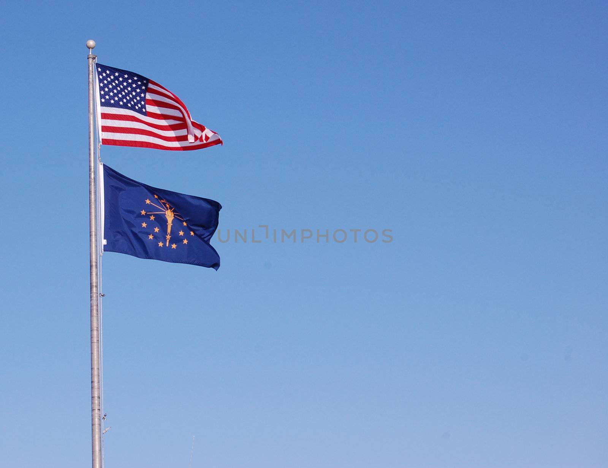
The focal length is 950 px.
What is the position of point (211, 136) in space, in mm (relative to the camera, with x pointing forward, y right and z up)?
(27938, -2721, 2867)

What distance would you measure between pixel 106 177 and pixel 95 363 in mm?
4964

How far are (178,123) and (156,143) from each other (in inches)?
39.5

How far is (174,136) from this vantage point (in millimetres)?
26953

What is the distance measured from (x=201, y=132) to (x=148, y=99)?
6.35 feet

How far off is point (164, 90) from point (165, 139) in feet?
4.84

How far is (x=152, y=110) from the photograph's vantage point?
26531 millimetres

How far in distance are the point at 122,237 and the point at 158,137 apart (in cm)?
329

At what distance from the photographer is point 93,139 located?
24.3 meters

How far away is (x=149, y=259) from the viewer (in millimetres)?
25328

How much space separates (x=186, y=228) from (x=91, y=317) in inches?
176

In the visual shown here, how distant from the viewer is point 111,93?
2552cm

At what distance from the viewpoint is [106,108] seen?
25312mm

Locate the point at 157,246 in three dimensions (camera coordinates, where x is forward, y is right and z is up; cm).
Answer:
(2573, -398, -35)

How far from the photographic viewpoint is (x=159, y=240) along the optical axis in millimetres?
25797

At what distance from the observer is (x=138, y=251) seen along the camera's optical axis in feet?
82.9

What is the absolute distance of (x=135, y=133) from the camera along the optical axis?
25906 millimetres

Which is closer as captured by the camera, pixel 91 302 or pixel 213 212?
pixel 91 302

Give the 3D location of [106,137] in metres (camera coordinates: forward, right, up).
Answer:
(25.08, -5.23, 2.54)
